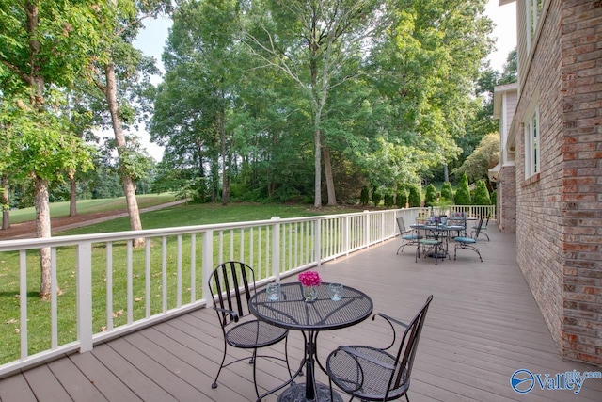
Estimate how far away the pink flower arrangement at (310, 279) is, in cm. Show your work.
Edge pixels: (298, 278), (321, 278)
Physical span ≈ 15.1 cm
Span in the image = 321 − 298 = 23 px
Focal length ≈ 290 px
Depth = focal length × physical span ÷ span in the image = 290 × 15.1 ÷ 23 = 190.4 cm
